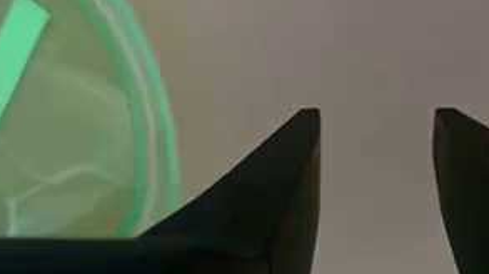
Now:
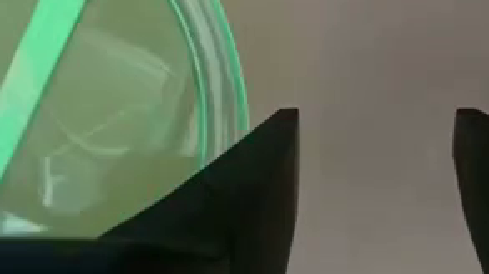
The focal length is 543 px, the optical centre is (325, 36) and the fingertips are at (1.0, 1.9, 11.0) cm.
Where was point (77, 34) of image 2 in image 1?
[29, 73]
